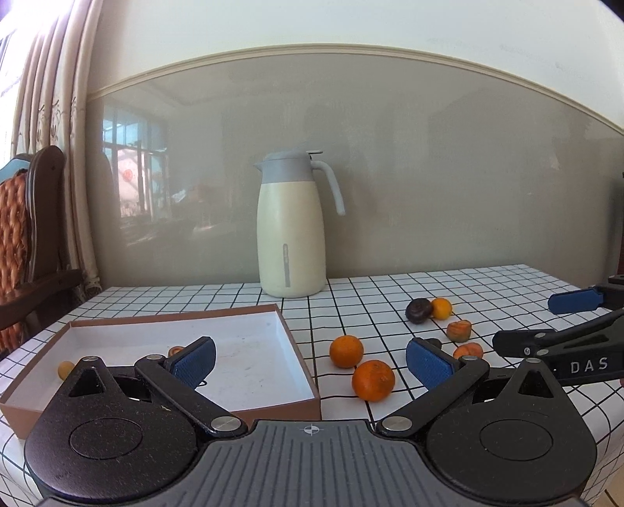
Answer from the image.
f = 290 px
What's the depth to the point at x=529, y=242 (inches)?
Somewhere near 27.2 inches.
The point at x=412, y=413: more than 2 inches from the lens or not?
yes
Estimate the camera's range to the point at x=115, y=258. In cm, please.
It's roughly 66.8 centimetres from the lens.
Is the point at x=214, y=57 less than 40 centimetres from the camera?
no
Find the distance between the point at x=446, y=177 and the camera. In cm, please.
The depth is 64.5 centimetres.
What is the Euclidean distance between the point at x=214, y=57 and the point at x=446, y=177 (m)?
They're about 0.652 metres apart.
